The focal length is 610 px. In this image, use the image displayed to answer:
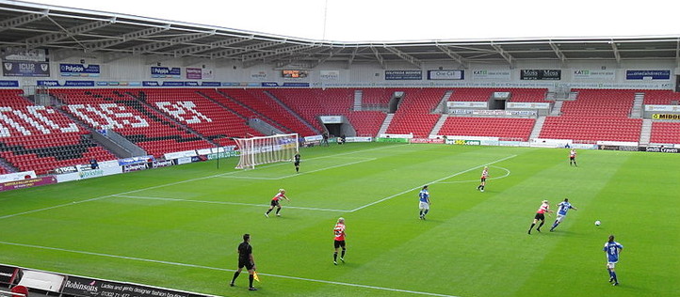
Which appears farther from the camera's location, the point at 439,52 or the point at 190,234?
the point at 439,52

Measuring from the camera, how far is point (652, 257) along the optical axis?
19456 mm

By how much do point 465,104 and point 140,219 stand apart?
164ft

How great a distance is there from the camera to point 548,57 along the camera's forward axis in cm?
6789

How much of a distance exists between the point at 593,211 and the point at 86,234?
70.2 ft

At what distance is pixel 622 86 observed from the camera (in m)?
66.4

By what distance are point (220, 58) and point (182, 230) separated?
43735 millimetres

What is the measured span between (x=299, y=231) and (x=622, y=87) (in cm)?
5413

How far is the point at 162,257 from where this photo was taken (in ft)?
66.6

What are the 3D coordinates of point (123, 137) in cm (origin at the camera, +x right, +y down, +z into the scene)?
(-1694, -85, 4806)

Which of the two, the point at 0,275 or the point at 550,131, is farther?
the point at 550,131

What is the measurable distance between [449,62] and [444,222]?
51437 millimetres

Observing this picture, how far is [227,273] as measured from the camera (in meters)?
18.6

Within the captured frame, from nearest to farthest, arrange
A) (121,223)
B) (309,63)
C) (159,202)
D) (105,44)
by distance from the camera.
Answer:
1. (121,223)
2. (159,202)
3. (105,44)
4. (309,63)

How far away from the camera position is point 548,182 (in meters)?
35.7

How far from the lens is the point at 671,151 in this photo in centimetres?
5452

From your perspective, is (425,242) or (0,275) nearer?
(0,275)

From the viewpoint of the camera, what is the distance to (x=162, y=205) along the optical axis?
30094mm

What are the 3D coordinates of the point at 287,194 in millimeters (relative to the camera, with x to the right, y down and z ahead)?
(-2790, 2438, 32725)

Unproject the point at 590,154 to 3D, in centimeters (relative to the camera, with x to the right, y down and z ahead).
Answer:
(2143, 52, 5231)

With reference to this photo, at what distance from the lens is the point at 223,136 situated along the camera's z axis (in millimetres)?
56203

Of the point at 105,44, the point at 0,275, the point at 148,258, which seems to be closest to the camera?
the point at 0,275

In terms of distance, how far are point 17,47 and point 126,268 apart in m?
33.8
